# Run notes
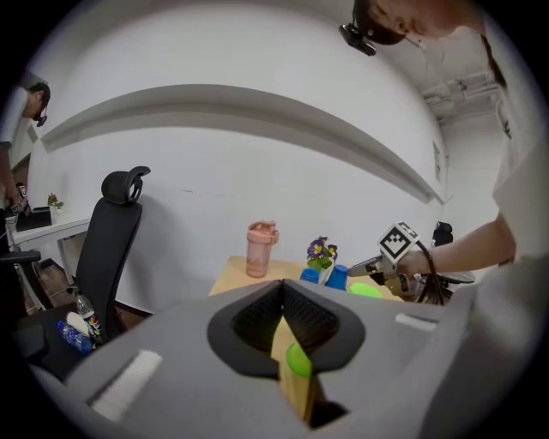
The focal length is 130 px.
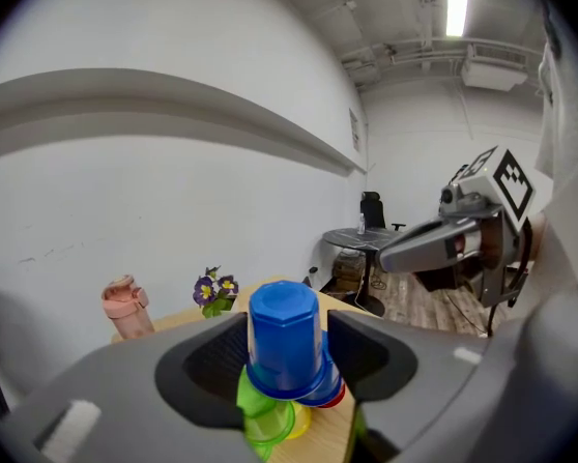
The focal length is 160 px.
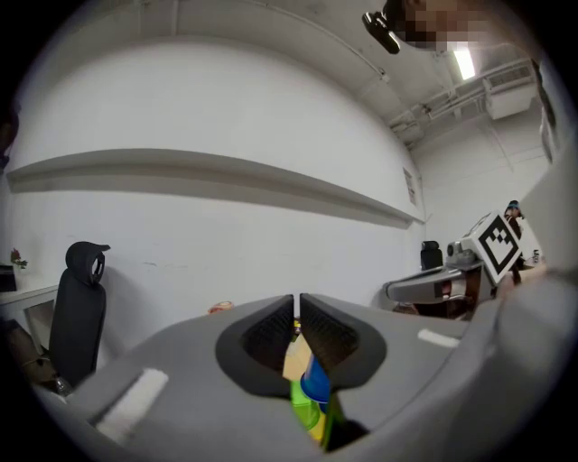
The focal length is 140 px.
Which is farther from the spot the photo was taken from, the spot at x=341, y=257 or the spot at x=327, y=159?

spot at x=341, y=257

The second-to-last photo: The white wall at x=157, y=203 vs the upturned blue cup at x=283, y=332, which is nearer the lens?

upturned blue cup

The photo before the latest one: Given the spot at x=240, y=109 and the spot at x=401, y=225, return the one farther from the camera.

spot at x=401, y=225

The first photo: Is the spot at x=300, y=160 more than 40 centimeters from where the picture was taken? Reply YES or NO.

YES.

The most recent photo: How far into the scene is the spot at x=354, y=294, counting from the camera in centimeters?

97.5

